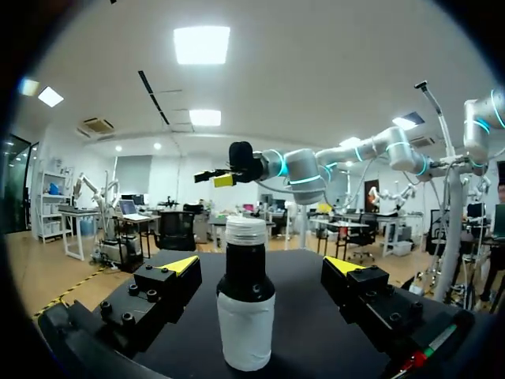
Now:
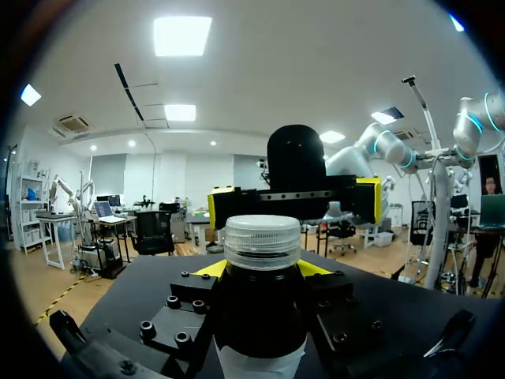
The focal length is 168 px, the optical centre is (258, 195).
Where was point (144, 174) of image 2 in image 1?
[169, 176]
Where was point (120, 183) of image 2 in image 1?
[145, 183]
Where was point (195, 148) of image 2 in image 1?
[220, 152]
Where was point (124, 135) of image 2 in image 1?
[149, 138]
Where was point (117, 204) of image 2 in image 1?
[141, 203]
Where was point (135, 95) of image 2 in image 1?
[160, 100]
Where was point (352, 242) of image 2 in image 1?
[371, 250]
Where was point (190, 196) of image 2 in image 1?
[214, 198]
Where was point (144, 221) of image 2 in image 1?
[168, 220]
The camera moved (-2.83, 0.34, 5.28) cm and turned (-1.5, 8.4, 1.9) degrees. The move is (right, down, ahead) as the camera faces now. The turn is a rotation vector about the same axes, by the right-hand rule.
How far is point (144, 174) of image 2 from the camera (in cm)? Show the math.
Match in image 1: (169, 176)
Lens distortion: too large to triangulate
Estimated depth ~ 281.1 cm
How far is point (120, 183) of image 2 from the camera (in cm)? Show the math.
Match in image 1: (145, 183)
Lens distortion: too large to triangulate
Estimated depth ~ 259.6 cm
